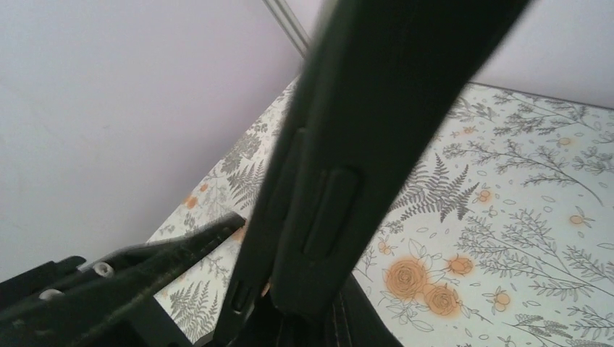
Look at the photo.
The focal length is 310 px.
1. Of the spot at column 544, row 147 and the spot at column 174, row 38, which lies nearer to the camera? Answer in a sentence.
I'd say the spot at column 544, row 147.
2. how far is it the spot at column 174, row 38 to the spot at column 575, row 232
Tell me briefly.
About 25.8 in, straight-line.
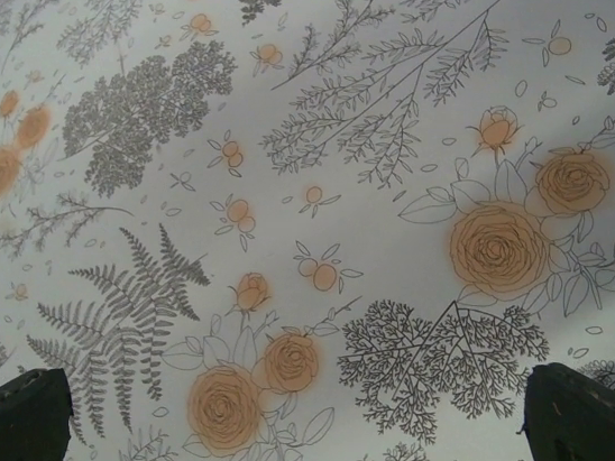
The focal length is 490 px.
3. Of the spot at column 118, row 272 and the spot at column 400, row 173, which lies nearer to the camera? Answer in a sentence.
I'd say the spot at column 400, row 173.
4. how far is it the spot at column 49, row 340 to the spot at column 118, row 272
Tell me briefly.
About 2.3 in, straight-line.
